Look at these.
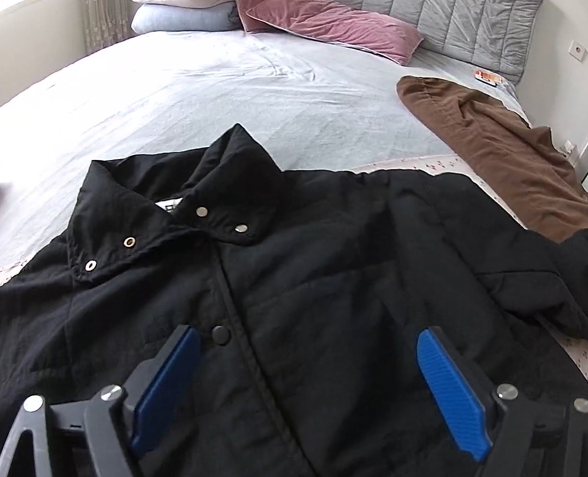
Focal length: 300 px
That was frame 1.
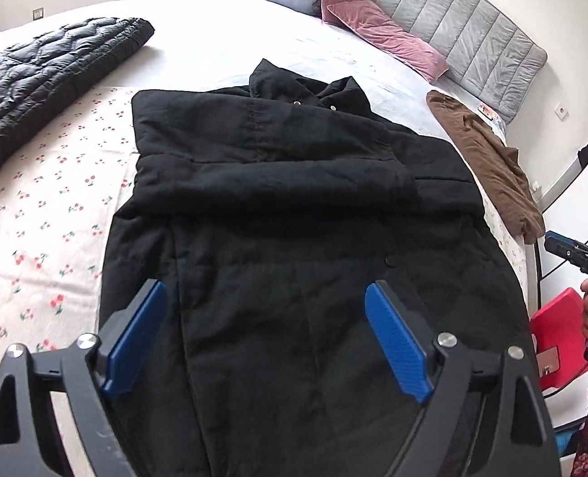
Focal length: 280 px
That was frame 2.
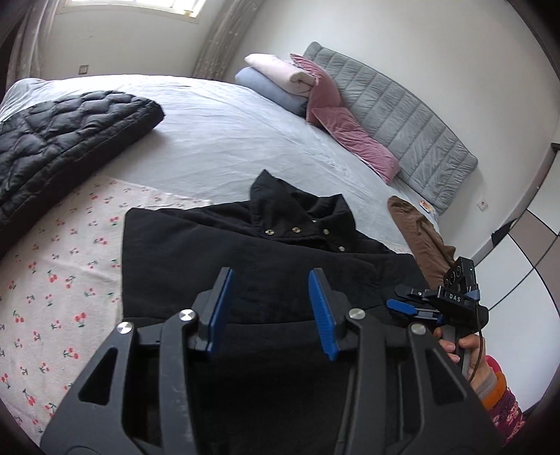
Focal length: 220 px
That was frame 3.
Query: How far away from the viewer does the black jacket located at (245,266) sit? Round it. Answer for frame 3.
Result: About 0.23 m.
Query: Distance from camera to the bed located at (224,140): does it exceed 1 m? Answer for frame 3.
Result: Nope.
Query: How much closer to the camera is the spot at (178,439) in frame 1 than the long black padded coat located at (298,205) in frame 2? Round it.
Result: 0.13 m.
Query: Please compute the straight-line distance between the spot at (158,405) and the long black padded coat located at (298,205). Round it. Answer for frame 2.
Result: About 0.23 m.
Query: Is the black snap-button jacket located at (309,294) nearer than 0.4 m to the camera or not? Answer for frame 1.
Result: Yep.
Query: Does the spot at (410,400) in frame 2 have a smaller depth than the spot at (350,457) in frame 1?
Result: Nope.
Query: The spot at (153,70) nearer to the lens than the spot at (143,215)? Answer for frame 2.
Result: Nope.
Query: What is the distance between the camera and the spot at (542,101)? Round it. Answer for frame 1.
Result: About 1.15 m.
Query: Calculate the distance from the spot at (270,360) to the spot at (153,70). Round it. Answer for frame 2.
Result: About 0.53 m.
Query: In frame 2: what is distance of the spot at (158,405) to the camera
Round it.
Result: About 0.15 m.
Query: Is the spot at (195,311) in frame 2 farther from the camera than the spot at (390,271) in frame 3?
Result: Nope.
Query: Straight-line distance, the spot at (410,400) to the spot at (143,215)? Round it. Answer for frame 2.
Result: About 0.31 m.
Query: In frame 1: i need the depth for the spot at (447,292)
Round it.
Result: About 0.24 m.
